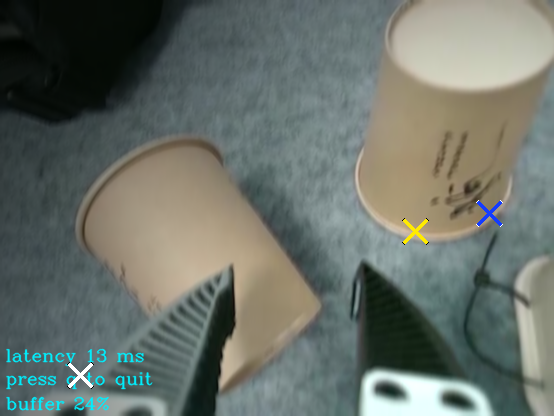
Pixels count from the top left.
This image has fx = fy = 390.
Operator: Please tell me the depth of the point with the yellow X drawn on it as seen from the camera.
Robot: 19.2 cm
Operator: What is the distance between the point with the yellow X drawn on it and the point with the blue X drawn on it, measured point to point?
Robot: 3.4 cm
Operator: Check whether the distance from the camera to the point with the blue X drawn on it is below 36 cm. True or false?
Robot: true
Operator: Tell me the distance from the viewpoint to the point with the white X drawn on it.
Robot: 19.8 cm
